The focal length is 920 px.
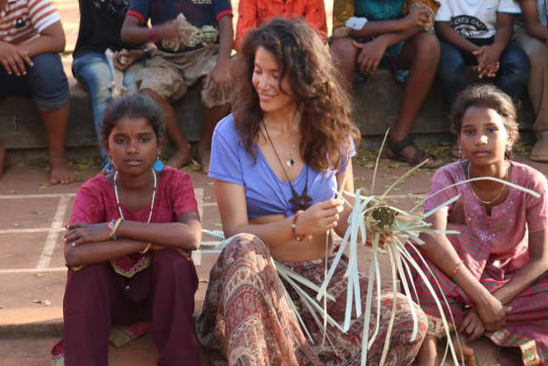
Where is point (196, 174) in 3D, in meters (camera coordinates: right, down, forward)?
(-0.50, -0.06, 6.01)

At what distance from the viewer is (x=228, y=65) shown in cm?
595

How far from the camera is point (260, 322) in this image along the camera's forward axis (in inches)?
121

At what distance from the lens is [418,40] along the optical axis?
600 cm

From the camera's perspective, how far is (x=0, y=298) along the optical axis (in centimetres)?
415

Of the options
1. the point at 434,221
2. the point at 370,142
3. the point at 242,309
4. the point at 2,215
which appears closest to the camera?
the point at 242,309

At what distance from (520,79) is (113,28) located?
2.73m

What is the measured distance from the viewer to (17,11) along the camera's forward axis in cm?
584

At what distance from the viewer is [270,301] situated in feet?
10.2

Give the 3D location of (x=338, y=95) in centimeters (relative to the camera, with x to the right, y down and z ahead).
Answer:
(25, -34, 355)

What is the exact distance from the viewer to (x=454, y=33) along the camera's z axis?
20.0 ft

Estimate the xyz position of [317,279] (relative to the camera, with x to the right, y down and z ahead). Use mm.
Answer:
(166, 366, 3489)

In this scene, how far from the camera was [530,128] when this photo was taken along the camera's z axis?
637cm

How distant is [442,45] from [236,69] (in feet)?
9.44

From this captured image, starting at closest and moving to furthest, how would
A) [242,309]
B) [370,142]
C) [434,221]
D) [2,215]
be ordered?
[242,309], [434,221], [2,215], [370,142]

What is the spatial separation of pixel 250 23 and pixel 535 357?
3.23 metres

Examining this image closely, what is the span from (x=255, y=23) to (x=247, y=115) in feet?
8.81

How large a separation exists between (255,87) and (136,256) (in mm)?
777

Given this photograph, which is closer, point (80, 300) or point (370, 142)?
point (80, 300)

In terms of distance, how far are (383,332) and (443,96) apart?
3289 millimetres

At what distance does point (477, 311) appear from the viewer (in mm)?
3607

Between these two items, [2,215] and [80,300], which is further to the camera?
[2,215]

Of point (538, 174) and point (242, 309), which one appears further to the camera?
point (538, 174)
